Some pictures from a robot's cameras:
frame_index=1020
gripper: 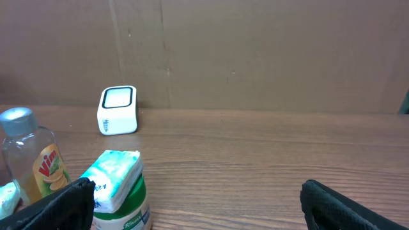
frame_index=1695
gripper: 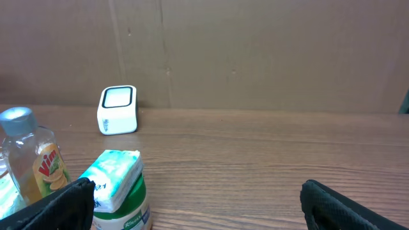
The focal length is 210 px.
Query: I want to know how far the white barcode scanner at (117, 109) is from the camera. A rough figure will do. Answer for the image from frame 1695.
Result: 50 cm.
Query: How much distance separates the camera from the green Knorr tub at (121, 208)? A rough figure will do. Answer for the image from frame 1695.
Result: 22 cm.
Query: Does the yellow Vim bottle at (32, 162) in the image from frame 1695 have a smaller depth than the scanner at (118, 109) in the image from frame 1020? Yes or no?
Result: Yes.
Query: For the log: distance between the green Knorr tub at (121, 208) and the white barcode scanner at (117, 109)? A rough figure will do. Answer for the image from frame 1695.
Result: 32 cm.
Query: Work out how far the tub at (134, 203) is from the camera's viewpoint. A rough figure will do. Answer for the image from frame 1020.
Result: 23 cm.
